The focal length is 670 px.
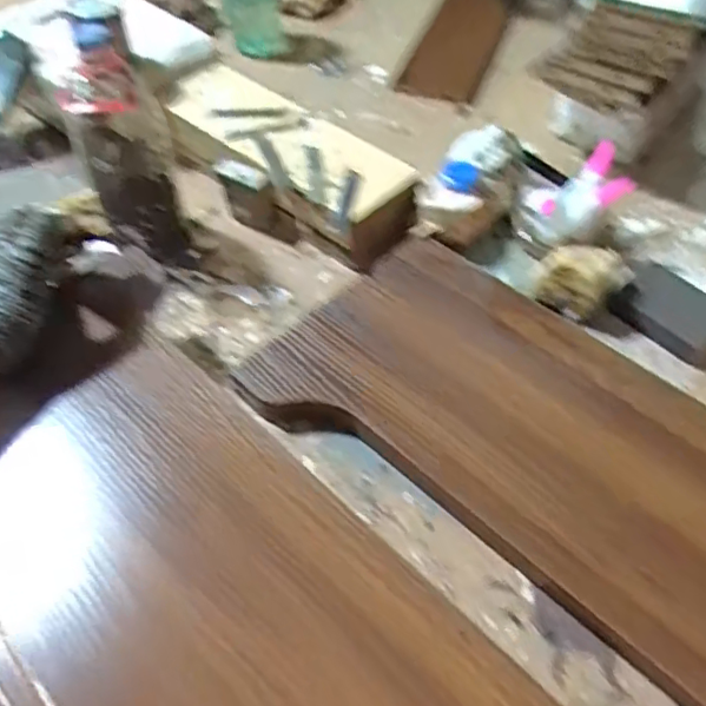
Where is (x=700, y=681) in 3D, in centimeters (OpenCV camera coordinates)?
(23.9, 22.6, 46.2)

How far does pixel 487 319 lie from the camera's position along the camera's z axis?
613mm

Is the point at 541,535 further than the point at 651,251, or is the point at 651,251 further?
the point at 651,251

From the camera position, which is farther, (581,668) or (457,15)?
(457,15)

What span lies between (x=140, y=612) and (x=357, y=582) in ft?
0.43

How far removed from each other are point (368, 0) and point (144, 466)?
0.89 meters

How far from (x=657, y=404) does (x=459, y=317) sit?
18.4cm

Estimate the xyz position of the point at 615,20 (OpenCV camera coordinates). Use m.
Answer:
(0.250, -0.316, 0.624)

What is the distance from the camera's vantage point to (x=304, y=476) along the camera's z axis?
463 millimetres

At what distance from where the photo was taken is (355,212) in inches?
26.40

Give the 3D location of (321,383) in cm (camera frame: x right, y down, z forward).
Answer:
(-2.8, 2.7, 58.3)

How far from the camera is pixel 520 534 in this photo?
1.714ft

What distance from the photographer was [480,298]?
25.61 inches

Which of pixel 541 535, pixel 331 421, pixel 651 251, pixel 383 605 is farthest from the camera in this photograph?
pixel 651 251

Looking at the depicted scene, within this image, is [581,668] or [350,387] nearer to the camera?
[581,668]

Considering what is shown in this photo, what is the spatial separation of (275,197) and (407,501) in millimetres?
344

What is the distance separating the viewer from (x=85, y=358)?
1.748 feet

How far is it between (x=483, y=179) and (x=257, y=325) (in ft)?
0.95

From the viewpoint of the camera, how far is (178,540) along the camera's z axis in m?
0.43

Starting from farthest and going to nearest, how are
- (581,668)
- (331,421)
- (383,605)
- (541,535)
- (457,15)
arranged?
(457,15)
(331,421)
(541,535)
(581,668)
(383,605)

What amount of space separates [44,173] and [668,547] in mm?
793

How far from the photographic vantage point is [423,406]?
57.4cm

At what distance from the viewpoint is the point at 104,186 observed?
648mm
